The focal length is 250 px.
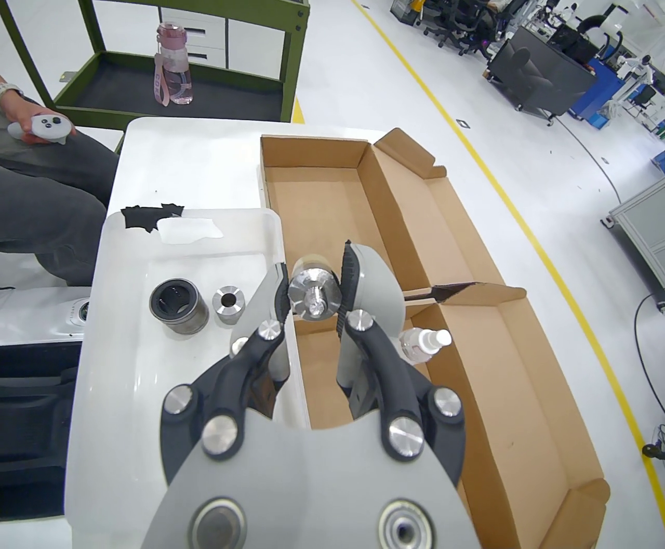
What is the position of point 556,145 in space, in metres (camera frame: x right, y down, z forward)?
(2.600, -1.327, 2.551)

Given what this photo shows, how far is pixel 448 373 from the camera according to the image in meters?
0.333

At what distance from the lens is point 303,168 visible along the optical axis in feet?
1.652

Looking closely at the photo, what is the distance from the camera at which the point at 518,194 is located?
180.1cm

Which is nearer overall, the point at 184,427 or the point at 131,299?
the point at 184,427

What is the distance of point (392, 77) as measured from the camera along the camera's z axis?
2.217 m

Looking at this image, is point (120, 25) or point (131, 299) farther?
point (120, 25)

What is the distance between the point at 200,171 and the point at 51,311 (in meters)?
0.441

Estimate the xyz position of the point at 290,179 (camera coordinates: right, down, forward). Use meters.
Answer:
(-0.067, -0.166, 0.483)

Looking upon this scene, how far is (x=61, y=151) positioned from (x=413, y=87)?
2.631 meters

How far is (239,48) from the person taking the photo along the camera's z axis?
150.1 cm

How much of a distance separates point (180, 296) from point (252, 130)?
0.399 metres

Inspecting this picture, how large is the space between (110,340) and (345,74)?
2.451m

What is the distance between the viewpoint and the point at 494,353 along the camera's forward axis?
0.374 metres

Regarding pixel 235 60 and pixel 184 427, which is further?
pixel 235 60

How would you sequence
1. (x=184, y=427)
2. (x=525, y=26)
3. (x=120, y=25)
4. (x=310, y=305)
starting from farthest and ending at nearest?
(x=525, y=26), (x=120, y=25), (x=310, y=305), (x=184, y=427)

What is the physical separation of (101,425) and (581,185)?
3.568 metres

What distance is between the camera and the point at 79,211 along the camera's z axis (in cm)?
47.9

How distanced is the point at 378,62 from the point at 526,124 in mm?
1797

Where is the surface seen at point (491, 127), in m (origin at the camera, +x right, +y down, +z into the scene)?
(1.595, -1.310, 2.247)

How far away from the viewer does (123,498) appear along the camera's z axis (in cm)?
23.4

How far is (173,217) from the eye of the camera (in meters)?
0.299

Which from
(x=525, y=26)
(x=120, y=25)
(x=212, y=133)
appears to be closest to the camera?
(x=212, y=133)
